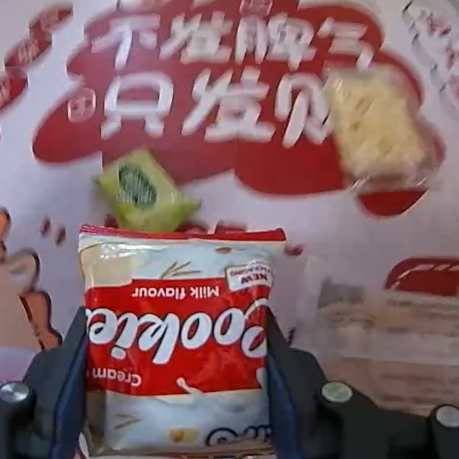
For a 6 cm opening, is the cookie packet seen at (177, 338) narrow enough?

Yes.

